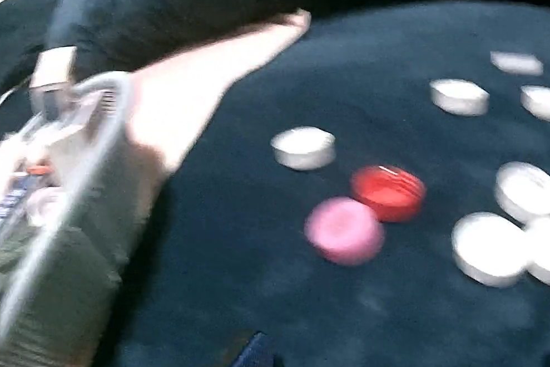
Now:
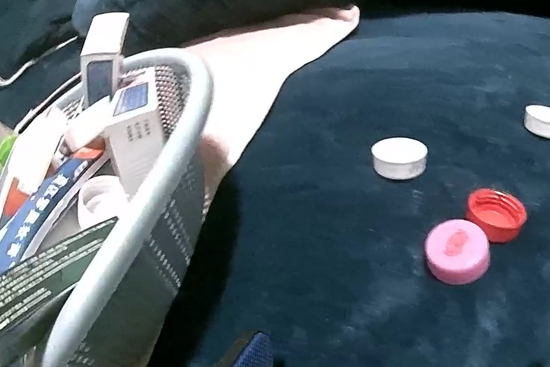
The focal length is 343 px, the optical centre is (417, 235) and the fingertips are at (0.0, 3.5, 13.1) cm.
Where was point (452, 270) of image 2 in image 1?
[334, 249]
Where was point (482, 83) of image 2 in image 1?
[408, 69]
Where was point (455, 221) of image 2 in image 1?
[341, 200]
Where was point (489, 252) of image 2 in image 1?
[380, 231]
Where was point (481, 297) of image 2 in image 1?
[367, 275]
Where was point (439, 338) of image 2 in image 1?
[317, 316]
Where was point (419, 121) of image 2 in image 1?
[329, 111]
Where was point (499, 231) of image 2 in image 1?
[393, 209]
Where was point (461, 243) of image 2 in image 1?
[346, 222]
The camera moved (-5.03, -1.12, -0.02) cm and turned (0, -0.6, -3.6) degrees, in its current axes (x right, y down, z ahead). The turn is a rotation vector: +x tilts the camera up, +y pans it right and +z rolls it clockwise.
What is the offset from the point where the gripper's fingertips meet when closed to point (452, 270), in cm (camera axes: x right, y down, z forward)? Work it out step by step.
Same point in image 1: (334, 249)
Lens distortion: small
Without the rotation = (334, 249) rotated by (0, 0.6, 3.6) degrees = (337, 244)
Shift in x = 337 - 452 = -115 px
Pixels from centre = 337 - 417 = -80 px
Depth = (focal length * move right - pixels from centre * move ahead) / shift = (343 * (-5.03) - (-80) * (-0.02)) / (-115) = (-1725.29 - 1.6) / (-115) = -1726.89 / (-115) = 15.0 cm
Right of the camera = (x - centre x) * depth / focal length = (452 - 417) * 15.0 / 343 = 1.5 cm
Down from the camera = (y - centre y) * depth / focal length = (270 - 235) * 15.0 / 343 = 1.5 cm
From the fingertips = (right, down, depth) - fingertips = (1.5, 1.5, 15.0) - (0.0, 3.5, 13.1) = (1.5, -2.0, 1.9) cm
Would closing now pinch that exact spot? no
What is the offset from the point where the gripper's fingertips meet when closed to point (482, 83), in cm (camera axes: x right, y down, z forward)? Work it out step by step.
Same point in image 1: (408, 69)
Lens distortion: too large to triangulate
Depth ~ 27.2 cm
Right of the camera ~ 5.6 cm
Down from the camera ~ -13.1 cm
From the fingertips = (right, down, depth) - fingertips = (5.6, -13.1, 27.2) - (0.0, 3.5, 13.1) = (5.6, -16.6, 14.1) cm
Would closing now pinch that exact spot? no
